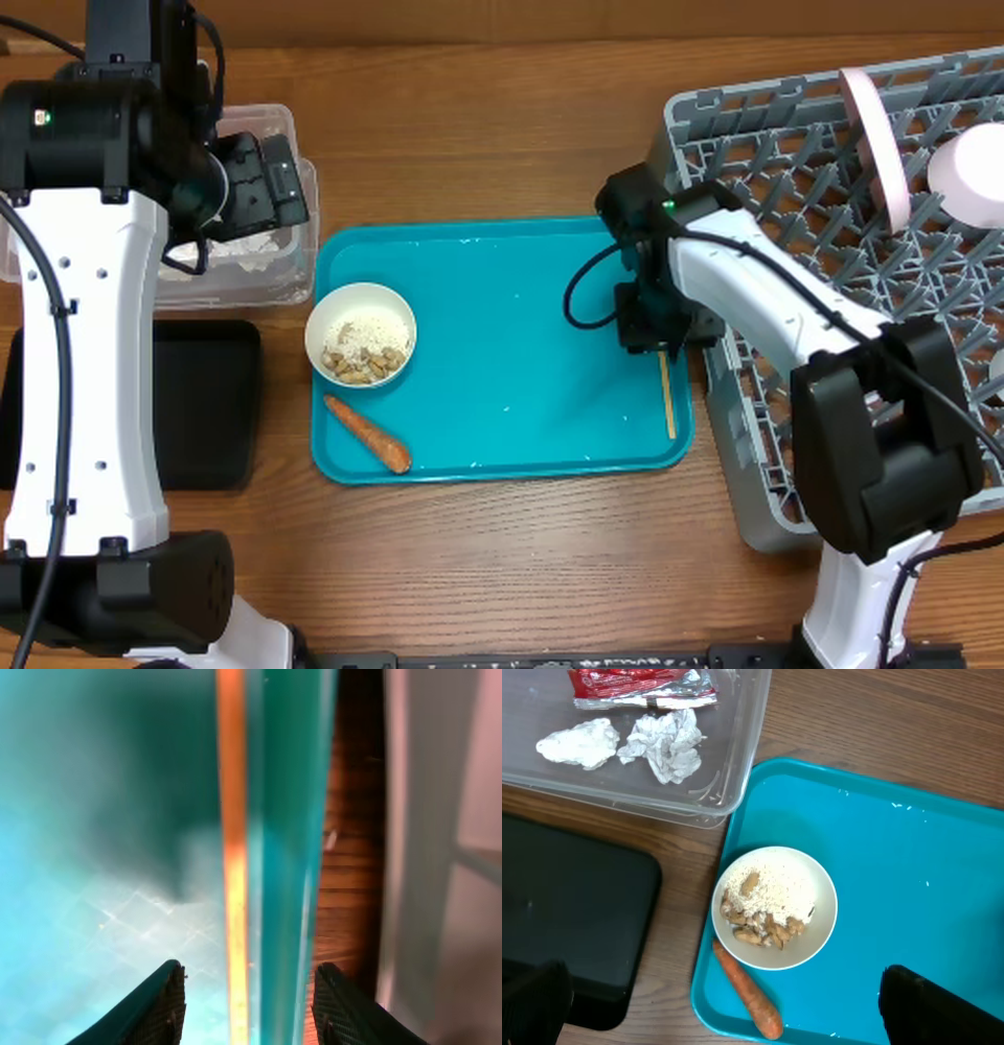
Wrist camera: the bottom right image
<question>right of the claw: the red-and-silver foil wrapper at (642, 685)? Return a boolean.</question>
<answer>false</answer>
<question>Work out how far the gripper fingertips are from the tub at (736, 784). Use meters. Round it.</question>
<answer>Distance from the claw tips to the tub at (736, 784) is estimated at 0.18 m.</answer>
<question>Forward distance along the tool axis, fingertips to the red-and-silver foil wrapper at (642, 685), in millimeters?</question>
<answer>Projected onto the approach axis, the distance from the fingertips to the red-and-silver foil wrapper at (642, 685) comes to 263 mm.</answer>
